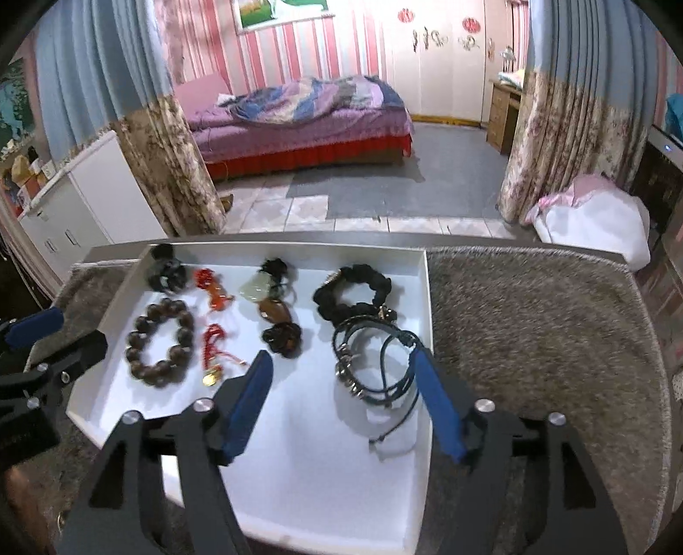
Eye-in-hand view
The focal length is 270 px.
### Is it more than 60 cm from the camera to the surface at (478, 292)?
No.

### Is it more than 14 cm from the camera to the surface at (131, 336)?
Yes.

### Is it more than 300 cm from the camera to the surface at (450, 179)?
No.

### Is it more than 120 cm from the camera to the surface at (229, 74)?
Yes.

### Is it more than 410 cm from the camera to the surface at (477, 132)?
No.

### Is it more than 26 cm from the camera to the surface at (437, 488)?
No.

